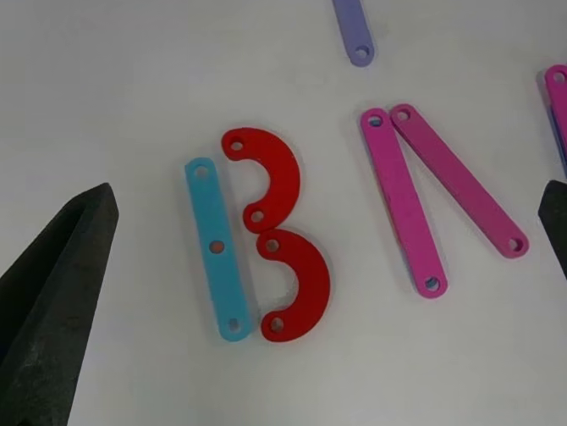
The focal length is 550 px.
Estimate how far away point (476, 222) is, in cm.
35.8
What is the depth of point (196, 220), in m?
0.347
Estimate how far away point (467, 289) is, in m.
0.351
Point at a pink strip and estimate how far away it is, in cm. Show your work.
Pixel: (459, 182)
Edge pixels: (395, 107), (521, 254)
Size in pixels = sqrt((521 - 395)^2 + (254 - 107)^2) = 194 px
True size ≈ 12.9 cm
Depth = focal length * true size / size in pixels = 550 * 12.9 / 194 = 36.6 cm
